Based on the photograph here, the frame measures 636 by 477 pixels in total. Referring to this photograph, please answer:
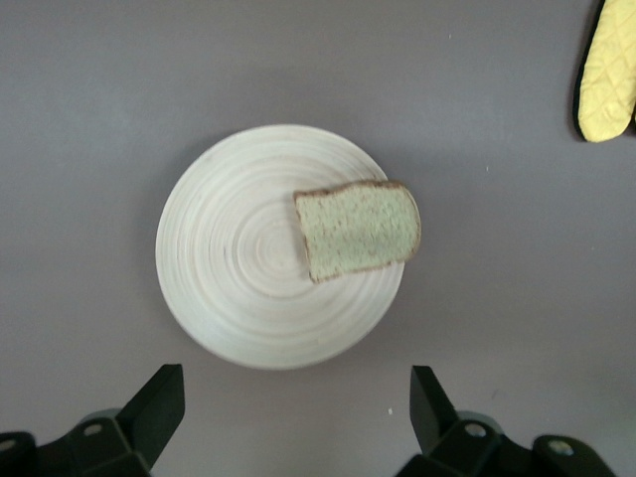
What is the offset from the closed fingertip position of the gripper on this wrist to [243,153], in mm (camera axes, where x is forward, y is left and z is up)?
(263, 75, 161)

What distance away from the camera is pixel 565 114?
0.54 metres

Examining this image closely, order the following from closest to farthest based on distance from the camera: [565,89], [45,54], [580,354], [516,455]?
1. [516,455]
2. [45,54]
3. [565,89]
4. [580,354]

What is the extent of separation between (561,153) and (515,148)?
0.265 ft

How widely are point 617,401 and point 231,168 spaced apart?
2.645 feet

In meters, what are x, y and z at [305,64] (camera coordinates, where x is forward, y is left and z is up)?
(0.452, 0.018, 0.211)

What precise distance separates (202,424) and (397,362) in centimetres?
29.6

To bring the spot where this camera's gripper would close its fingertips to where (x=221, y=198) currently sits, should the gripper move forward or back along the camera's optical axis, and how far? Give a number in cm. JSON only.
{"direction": "forward", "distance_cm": 28.0}

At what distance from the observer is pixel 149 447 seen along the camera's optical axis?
0.12m

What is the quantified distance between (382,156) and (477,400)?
438 millimetres

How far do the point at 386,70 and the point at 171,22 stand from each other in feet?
0.82

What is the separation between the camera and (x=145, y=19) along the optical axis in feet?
1.33

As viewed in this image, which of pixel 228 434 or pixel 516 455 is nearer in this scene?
pixel 516 455

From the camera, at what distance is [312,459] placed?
1.937 feet

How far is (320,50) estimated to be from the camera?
17.78 inches

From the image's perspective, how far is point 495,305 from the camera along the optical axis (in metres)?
0.60

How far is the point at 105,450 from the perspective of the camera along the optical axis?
94 millimetres

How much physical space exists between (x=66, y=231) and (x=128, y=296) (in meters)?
0.10

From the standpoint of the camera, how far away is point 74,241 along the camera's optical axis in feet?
1.45

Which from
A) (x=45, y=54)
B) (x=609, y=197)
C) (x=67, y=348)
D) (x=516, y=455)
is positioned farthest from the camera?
(x=609, y=197)

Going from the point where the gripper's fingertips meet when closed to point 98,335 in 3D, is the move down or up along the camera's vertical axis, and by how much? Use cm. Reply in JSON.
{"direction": "down", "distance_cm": 5.3}

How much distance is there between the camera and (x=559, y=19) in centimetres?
50.8

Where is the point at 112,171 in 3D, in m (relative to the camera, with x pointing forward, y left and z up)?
(0.434, 0.236, 0.081)

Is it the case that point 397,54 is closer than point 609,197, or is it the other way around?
point 397,54

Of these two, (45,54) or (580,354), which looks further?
(580,354)

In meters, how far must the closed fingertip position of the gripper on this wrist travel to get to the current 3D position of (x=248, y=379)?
0.40

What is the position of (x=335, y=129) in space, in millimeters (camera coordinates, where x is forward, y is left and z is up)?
(480, -18, 141)
